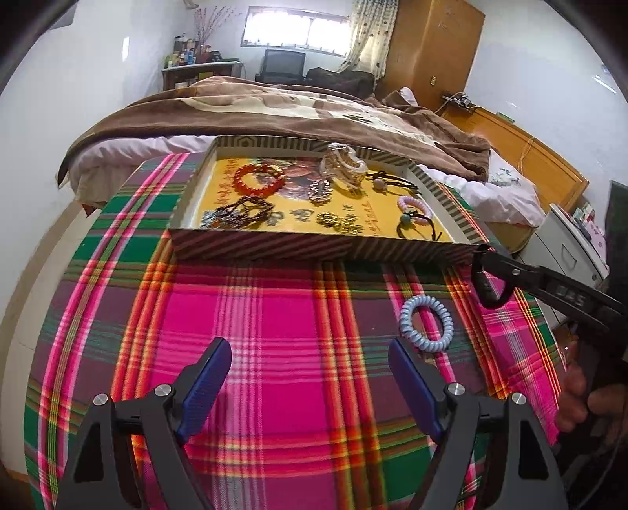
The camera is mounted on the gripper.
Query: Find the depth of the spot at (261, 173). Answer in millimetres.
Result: Around 293 millimetres
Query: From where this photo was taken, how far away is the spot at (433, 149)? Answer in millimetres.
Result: Around 870 millimetres
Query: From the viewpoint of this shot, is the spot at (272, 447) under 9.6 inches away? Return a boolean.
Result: True
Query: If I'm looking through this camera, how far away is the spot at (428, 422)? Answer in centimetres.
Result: Around 6.1 centimetres
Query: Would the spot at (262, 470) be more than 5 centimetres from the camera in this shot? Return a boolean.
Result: True
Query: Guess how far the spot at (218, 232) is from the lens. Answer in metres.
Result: Around 0.166 metres
